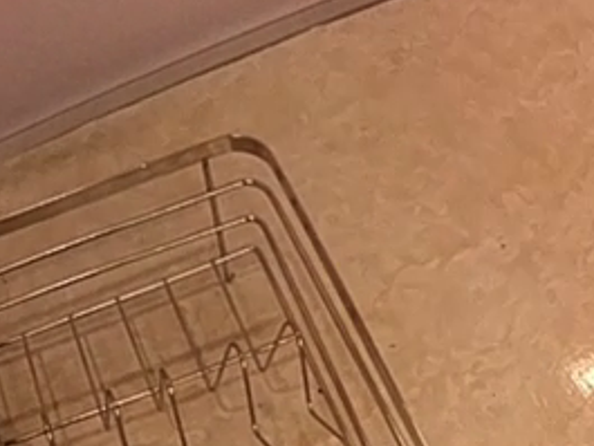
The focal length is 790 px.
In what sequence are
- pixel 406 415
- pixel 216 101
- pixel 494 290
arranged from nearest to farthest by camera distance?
pixel 406 415 → pixel 494 290 → pixel 216 101

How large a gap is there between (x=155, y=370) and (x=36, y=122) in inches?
9.02

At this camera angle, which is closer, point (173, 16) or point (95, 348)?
point (95, 348)

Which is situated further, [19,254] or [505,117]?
[505,117]

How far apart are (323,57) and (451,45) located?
0.100 m

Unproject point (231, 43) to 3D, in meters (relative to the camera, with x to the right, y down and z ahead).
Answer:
(-0.049, -0.137, 0.596)

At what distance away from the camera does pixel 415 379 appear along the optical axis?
0.452 meters

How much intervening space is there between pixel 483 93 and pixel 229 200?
0.669ft

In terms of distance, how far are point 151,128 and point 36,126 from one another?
8.8 centimetres

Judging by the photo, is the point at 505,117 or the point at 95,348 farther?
the point at 505,117

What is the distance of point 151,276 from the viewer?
48.7cm

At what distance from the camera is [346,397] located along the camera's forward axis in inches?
17.53

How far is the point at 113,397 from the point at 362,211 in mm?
196

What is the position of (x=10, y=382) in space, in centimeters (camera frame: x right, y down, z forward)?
(-17.1, 9.6, 44.9)

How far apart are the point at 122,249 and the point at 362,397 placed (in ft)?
0.585

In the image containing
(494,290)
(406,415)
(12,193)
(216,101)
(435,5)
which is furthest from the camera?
(435,5)

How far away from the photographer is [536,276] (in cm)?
48.6

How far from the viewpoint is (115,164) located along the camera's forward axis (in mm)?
533

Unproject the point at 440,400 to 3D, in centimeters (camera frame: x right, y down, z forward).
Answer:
(8.3, 10.1, 44.4)

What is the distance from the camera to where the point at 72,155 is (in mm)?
539

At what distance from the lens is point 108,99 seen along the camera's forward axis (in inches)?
22.45

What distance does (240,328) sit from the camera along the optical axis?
1.541 ft

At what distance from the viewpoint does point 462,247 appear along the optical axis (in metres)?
0.499
